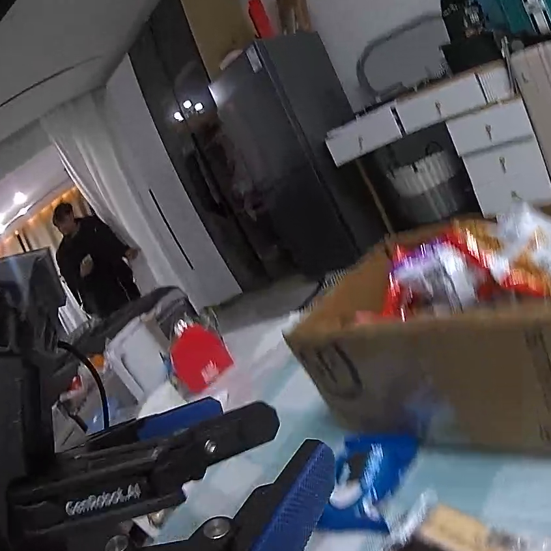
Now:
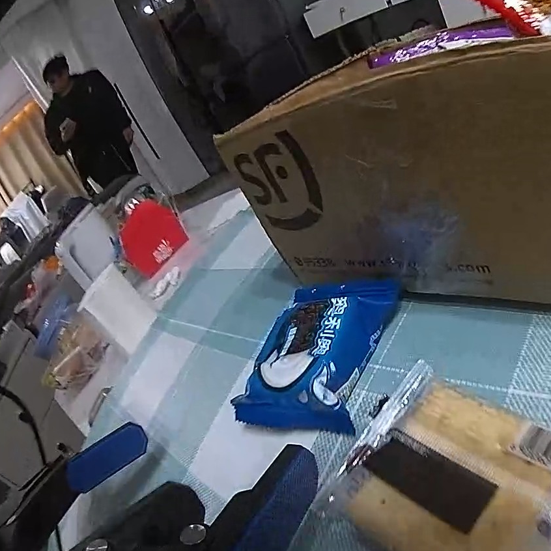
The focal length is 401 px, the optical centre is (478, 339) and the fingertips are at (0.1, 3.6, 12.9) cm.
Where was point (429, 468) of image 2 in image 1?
out of view
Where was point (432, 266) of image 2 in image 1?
[435, 426]
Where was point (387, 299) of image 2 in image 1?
[408, 446]
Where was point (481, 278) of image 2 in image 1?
[466, 435]
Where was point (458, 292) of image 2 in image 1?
[454, 442]
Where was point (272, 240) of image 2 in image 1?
[324, 399]
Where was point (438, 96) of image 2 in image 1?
[427, 338]
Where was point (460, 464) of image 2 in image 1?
[450, 550]
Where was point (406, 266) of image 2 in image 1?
[419, 424]
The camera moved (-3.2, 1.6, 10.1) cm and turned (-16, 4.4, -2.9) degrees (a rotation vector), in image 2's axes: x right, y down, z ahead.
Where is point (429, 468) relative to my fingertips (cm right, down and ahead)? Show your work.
Match in image 1: out of view, so can't triangulate
Depth ≈ 12.9 cm
Right of the camera ≈ -1.6 cm
Down from the camera ≈ 4.3 cm
Offset = (right, down, depth) - fingertips = (-1.6, 4.3, 12.9) - (0.1, 3.6, 12.9) = (-1.7, 0.7, 0.0) cm
Between the fingers? yes
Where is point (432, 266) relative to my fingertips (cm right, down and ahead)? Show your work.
Match in image 1: (435, 426)
Lens distortion: too large to triangulate
Depth ≈ 18.1 cm
Right of the camera = (x - centre x) * depth / focal length = (432 - 478) * 18.1 / 401 = -2.1 cm
Down from the camera = (y - centre y) * depth / focal length = (266 - 339) * 18.1 / 401 = -3.3 cm
Offset = (right, down, depth) - fingertips = (-2.1, -3.3, 18.1) - (0.1, 3.6, 12.9) = (-2.2, -6.9, 5.2) cm
Between the fingers? no
